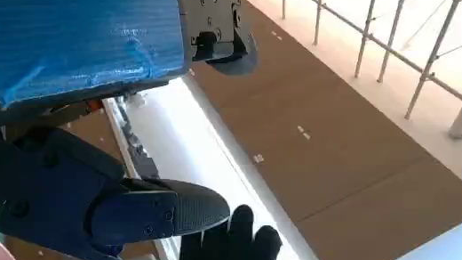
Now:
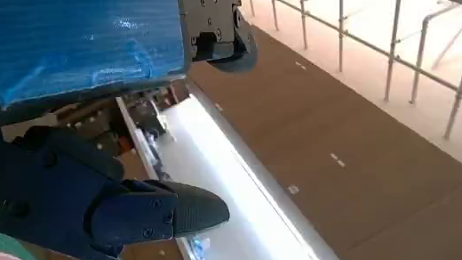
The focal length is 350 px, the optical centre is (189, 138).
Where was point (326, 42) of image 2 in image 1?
[304, 13]
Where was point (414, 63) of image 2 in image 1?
[386, 42]
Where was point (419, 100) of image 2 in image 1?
[386, 79]
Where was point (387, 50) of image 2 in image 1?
[362, 27]
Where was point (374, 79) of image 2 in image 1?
[346, 55]
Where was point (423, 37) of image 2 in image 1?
[397, 17]
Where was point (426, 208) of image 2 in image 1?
[380, 183]
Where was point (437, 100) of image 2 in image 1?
[403, 80]
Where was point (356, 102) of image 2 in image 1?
[327, 77]
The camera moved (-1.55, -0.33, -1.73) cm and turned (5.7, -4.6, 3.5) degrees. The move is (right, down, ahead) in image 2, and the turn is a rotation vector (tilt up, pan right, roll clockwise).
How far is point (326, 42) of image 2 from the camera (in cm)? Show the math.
In image 1: (304, 13)
Lens distortion: small
Corrected for the turn = (304, 13) rotated by (-5.7, 4.6, -3.5) degrees = (325, 41)
Shift in x = 325 − 326 = -1 px, too small to triangulate
Depth ≈ 338.3 cm
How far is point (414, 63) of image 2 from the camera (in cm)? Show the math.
In image 1: (386, 42)
Lens distortion: small
Corrected for the turn = (386, 42) rotated by (-5.7, 4.6, -3.5) degrees = (414, 62)
Shift in y = 62 − 63 = -1 px, too small to triangulate
Depth ≈ 272.5 cm
